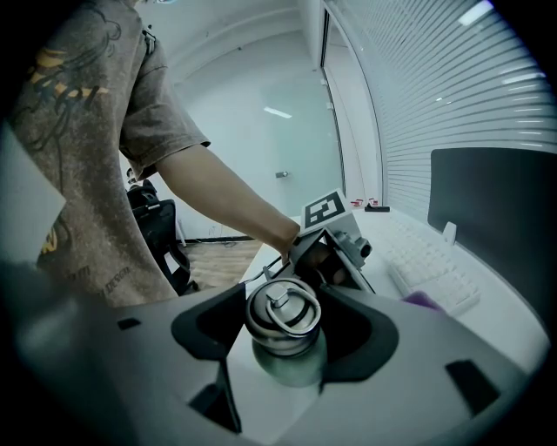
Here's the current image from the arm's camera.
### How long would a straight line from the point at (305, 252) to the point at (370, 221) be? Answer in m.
~0.45 m

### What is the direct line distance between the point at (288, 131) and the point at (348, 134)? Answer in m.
~0.83 m

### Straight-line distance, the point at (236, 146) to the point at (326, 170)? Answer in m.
~1.38 m

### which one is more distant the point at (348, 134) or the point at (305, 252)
the point at (348, 134)

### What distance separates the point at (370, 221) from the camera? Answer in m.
~0.46 m

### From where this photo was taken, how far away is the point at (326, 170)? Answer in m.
~1.57 m

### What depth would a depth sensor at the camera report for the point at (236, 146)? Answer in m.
~1.80 m

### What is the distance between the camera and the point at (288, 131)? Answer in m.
~1.53 m

